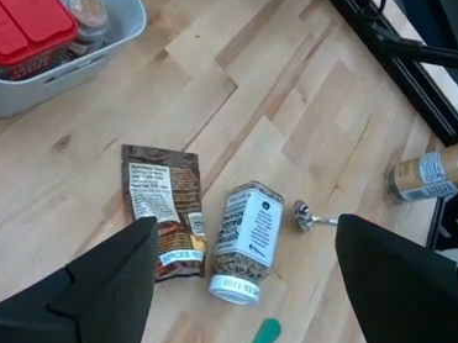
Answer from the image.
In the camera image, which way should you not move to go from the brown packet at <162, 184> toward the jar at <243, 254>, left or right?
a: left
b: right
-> a
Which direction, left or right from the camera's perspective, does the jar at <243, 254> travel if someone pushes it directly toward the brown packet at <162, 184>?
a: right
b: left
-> b
